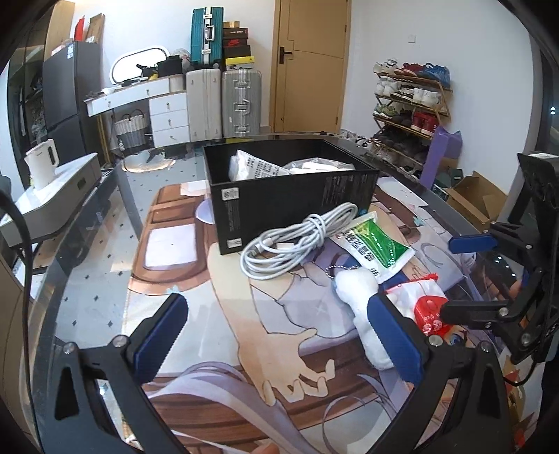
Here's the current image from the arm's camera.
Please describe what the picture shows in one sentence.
The picture shows robotic grippers above a table with an illustrated surface that holds a black box, a coiled pale cord and several small items, with furniture, suitcases and shoes in the room behind.
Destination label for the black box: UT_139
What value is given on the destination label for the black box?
UT_139
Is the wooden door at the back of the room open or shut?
The wooden door is shut.
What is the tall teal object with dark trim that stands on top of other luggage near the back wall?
A suitcase.
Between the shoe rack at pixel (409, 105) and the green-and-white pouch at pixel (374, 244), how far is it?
~170.2 cm
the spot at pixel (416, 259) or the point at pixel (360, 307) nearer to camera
the point at pixel (360, 307)
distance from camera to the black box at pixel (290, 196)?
~18.8 cm
